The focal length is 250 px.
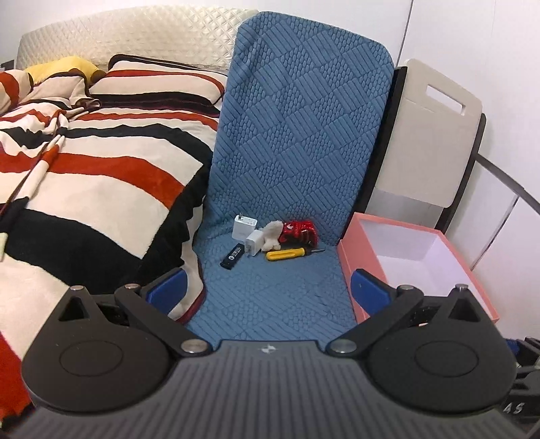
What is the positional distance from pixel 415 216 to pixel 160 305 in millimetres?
1118

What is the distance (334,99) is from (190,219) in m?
0.403

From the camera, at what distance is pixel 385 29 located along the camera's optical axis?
1.075m

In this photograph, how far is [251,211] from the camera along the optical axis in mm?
632

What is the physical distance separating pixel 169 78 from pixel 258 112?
0.618 metres

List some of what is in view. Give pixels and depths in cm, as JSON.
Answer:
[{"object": "smaller white plug", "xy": [255, 242], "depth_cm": 55.5}, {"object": "blue textured cover", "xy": [296, 134], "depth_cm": 54.3}, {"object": "white charger", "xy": [245, 226], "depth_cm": 58.7}, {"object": "pale figurine", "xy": [273, 233], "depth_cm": 57.2}, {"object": "black stick", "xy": [232, 257], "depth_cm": 54.0}, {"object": "yellow screwdriver", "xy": [286, 253], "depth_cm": 57.7}]

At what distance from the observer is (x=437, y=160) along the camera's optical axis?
556mm

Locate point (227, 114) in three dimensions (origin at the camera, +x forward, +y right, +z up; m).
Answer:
(0.519, -0.091, 0.214)

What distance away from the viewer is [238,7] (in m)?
0.994

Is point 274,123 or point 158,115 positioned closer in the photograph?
point 274,123

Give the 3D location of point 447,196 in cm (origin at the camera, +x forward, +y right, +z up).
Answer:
(60.7, 51.9, 4.9)

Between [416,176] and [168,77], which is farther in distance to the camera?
[168,77]

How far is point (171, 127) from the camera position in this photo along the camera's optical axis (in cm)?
62.5

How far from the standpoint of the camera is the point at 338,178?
1.906ft

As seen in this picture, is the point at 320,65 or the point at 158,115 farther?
the point at 158,115

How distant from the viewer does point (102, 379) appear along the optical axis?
0.040 metres

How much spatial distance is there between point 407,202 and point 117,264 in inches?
45.13

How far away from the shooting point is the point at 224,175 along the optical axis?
1.923 ft
